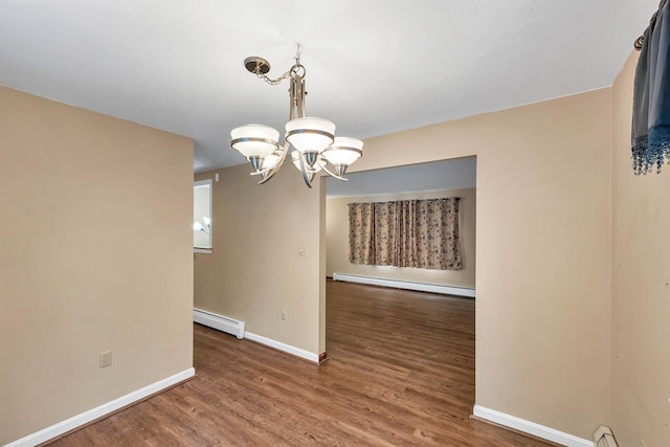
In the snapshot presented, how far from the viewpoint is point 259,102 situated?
1989 millimetres

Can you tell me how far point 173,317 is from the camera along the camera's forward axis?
2668mm

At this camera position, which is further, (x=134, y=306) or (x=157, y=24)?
(x=134, y=306)

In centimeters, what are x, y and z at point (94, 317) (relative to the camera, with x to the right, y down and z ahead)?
(-181, 71, 219)

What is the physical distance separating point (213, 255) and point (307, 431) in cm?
276

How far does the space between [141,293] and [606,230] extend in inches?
135

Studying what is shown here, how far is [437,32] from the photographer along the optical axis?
1.28 meters

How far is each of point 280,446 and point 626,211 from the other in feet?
8.13

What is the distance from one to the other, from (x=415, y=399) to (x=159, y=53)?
295 centimetres

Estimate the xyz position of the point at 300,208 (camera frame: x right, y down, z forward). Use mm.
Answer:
(-377, -162, 3207)

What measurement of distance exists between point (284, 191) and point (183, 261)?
1271mm

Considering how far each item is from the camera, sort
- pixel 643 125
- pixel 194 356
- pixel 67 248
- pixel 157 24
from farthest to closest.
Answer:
pixel 194 356, pixel 67 248, pixel 157 24, pixel 643 125

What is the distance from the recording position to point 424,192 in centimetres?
673

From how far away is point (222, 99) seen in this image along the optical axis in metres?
1.97

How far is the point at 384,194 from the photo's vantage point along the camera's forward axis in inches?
287

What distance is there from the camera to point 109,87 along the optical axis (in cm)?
180

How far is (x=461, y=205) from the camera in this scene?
623 centimetres

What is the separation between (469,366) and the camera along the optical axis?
298 centimetres

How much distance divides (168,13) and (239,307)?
10.9 ft

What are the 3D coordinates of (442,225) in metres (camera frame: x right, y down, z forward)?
(2.38, 0.05, 6.41)

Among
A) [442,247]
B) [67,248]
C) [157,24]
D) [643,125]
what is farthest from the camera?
[442,247]

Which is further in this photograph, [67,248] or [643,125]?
[67,248]
